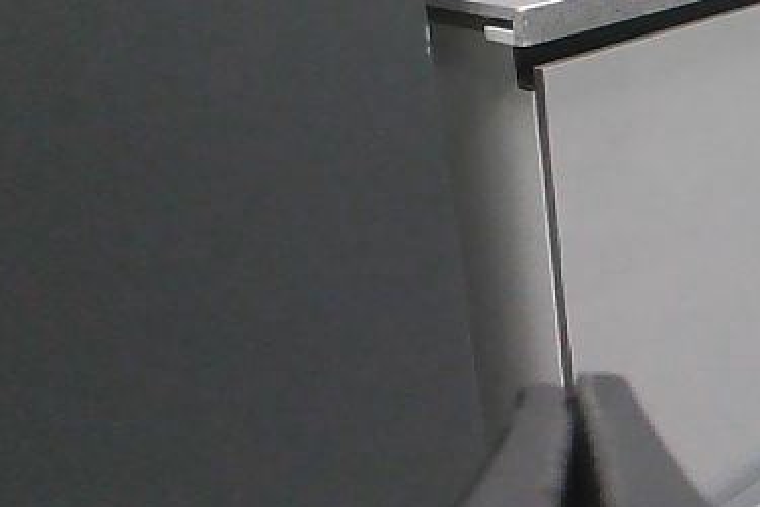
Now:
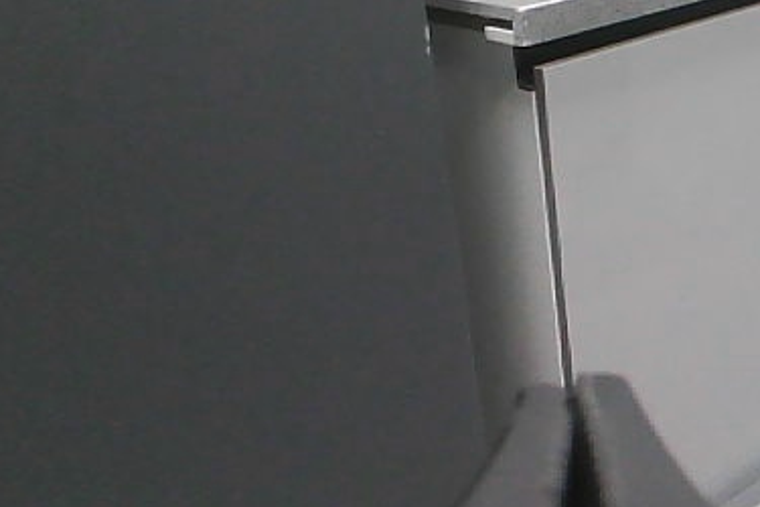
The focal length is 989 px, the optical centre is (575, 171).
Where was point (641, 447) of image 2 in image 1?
on the gripper
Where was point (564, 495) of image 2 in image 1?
on the gripper
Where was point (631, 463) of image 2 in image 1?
on the gripper
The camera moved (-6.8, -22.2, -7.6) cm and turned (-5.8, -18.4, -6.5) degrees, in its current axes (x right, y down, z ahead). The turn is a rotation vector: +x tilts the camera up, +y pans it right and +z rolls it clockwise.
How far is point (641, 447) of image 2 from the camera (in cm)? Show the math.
Match in image 1: it moves with the camera, so can't triangulate
Depth: about 9.6 cm
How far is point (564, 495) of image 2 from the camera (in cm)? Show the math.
Match in image 1: it moves with the camera, so can't triangulate
Depth: about 8.8 cm
